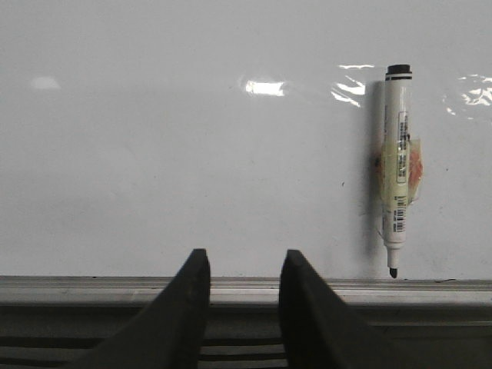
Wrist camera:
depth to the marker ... 24.0cm
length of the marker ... 13.7cm
